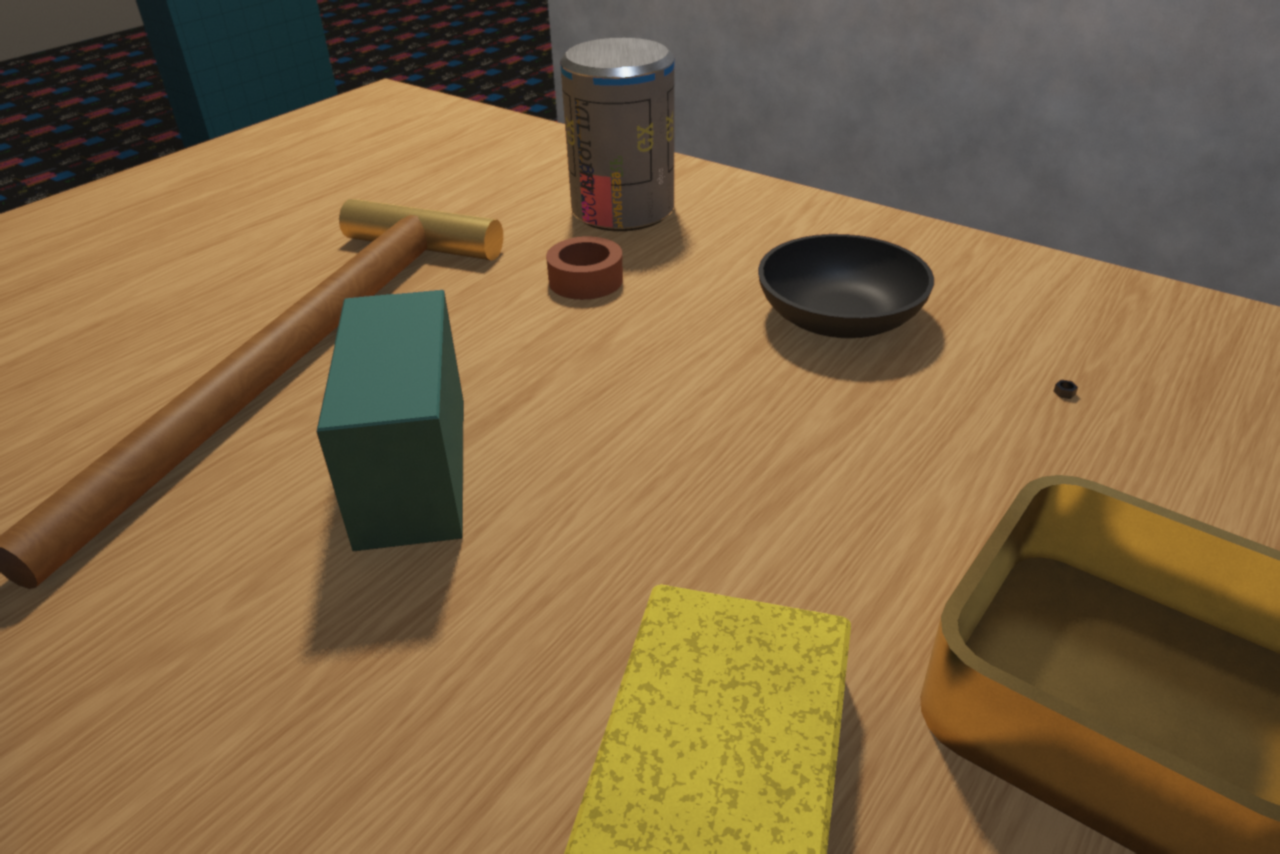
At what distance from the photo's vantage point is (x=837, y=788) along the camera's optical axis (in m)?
0.312

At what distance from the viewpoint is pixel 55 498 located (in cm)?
39.9

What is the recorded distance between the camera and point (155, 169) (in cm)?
75.4

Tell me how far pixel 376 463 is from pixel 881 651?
212mm

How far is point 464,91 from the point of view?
3427 mm

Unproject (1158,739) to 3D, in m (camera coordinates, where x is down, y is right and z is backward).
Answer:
(0.107, 0.178, -0.320)

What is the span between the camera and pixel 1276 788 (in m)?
0.304

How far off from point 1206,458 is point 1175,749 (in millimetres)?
177

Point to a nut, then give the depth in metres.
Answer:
(1065, 389), 0.477 metres

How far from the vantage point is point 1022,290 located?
0.567 m

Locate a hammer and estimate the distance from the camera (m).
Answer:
(234, 383), 0.473 m

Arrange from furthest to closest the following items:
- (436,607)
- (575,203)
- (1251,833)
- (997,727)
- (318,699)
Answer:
1. (575,203)
2. (436,607)
3. (318,699)
4. (997,727)
5. (1251,833)

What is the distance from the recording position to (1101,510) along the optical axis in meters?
0.362

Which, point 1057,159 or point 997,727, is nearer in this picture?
point 997,727

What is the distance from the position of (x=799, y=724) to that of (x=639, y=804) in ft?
0.188

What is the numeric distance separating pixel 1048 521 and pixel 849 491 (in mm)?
86

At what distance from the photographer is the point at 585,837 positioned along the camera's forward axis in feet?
0.883

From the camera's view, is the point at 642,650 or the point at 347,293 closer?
the point at 642,650

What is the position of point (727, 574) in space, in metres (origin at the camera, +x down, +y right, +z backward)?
(0.061, 0.036, -0.389)
